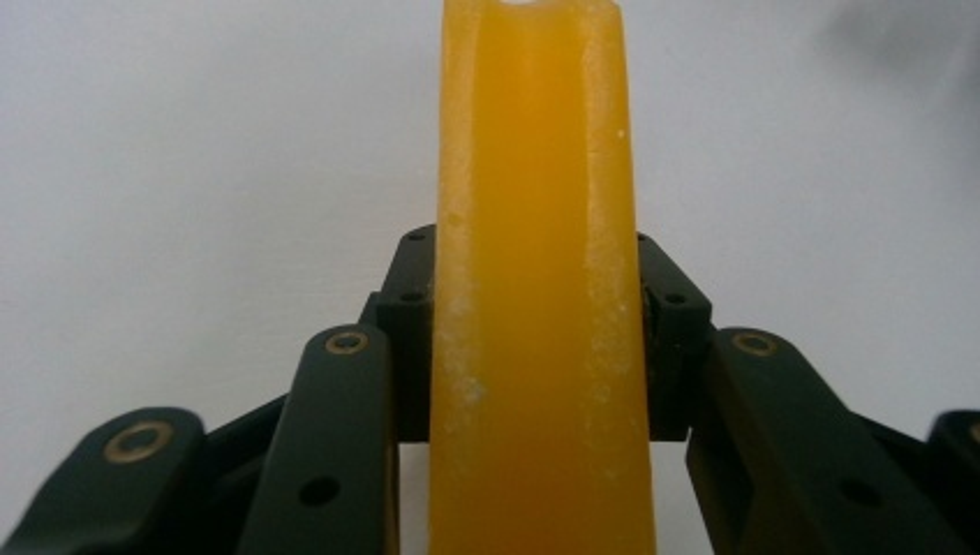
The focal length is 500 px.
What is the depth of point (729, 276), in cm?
15.2
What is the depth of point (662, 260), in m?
0.10
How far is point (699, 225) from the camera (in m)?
0.15
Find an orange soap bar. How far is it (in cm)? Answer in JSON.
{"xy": [539, 440], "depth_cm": 7.2}
